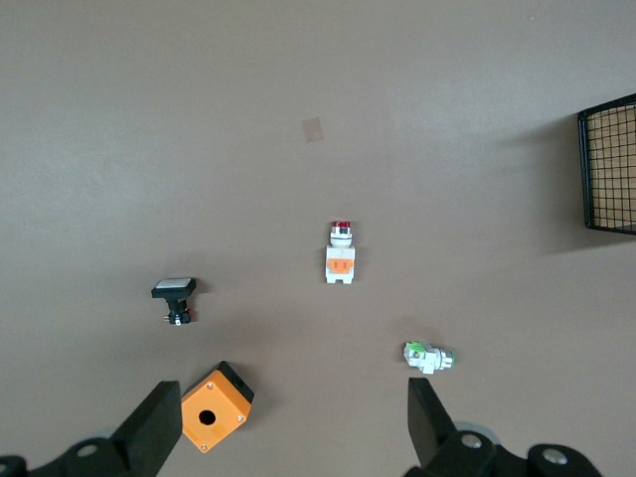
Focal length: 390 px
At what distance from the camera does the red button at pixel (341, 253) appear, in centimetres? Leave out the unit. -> 50.8
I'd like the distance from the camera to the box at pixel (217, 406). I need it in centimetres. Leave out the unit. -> 49.6
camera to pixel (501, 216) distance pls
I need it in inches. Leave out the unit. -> 20.6
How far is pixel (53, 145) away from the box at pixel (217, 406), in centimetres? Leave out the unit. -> 40.9
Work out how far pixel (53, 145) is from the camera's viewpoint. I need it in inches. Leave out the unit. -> 20.1
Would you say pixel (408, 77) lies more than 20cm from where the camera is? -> Yes.
